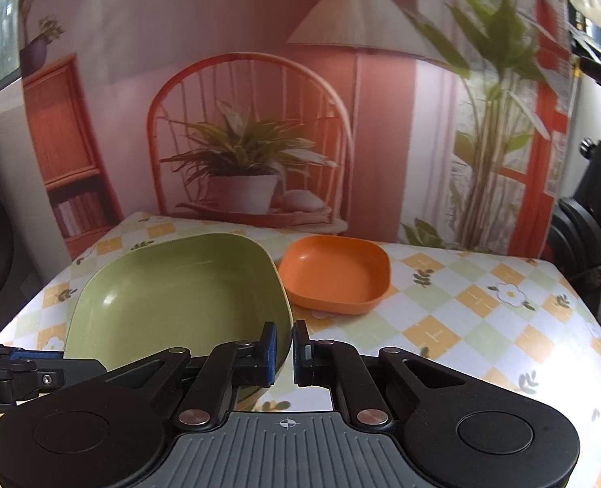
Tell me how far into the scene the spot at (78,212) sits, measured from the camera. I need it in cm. Its depth is about 62 cm.
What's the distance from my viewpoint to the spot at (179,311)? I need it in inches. It's about 7 in away.
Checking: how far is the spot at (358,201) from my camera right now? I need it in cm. The spot at (358,201) sits about 62 cm away.
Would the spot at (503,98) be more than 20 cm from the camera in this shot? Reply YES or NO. YES.
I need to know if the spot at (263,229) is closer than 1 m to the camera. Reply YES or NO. YES.
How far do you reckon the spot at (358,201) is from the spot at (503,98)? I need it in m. It comes to 0.39 m.
